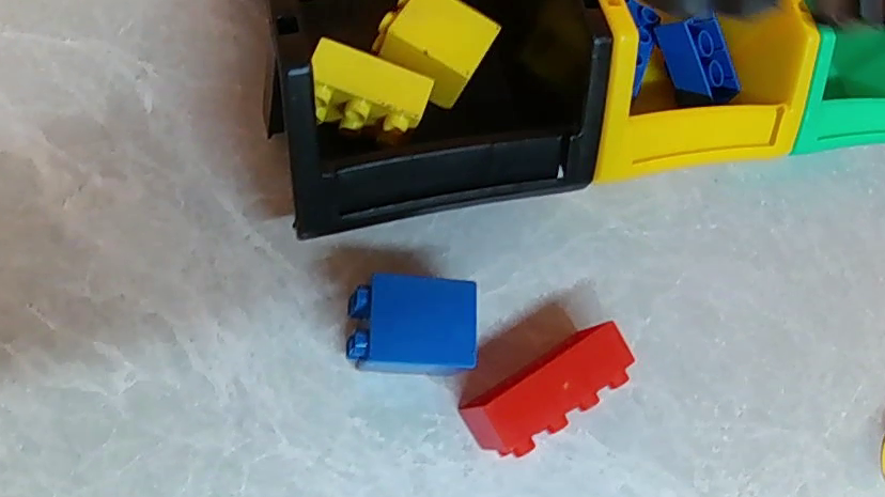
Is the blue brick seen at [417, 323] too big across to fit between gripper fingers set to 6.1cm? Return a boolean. false
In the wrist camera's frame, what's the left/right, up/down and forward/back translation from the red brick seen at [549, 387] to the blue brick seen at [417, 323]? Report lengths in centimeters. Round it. left: 5cm, then up: 2cm, then back: 1cm
